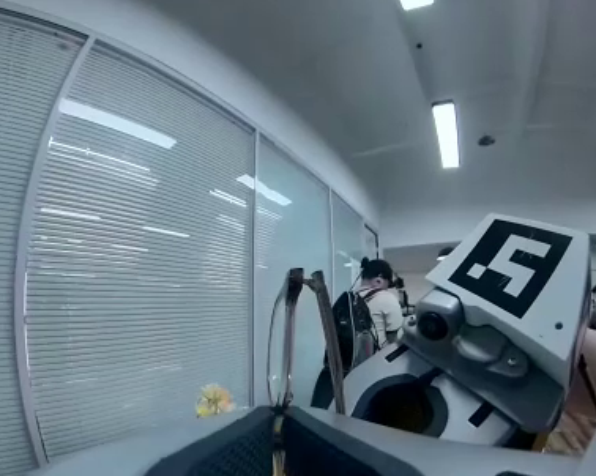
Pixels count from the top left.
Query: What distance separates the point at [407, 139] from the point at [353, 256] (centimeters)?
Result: 178.8 cm
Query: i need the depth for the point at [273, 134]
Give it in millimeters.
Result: 1720 mm
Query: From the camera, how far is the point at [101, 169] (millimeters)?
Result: 736 mm
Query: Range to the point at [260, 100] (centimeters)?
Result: 166.4 cm
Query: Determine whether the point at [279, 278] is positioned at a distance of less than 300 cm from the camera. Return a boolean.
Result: true
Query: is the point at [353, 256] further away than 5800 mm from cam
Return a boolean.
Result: false
